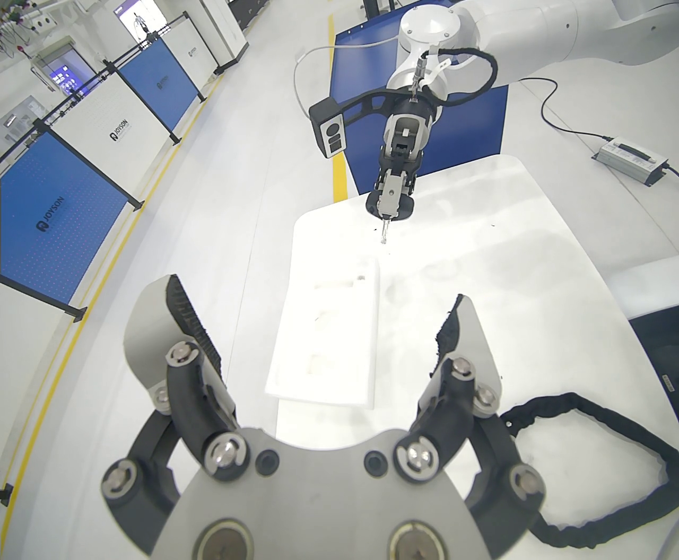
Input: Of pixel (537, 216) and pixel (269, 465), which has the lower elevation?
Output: Pixel (537, 216)
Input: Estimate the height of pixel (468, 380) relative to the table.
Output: 374 mm
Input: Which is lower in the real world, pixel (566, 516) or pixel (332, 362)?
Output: Pixel (566, 516)
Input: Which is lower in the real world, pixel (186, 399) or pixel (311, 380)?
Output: Pixel (311, 380)
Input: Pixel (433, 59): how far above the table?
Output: 340 mm
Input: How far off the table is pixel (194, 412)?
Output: 411 mm
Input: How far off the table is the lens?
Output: 470 mm
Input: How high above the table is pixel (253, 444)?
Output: 408 mm
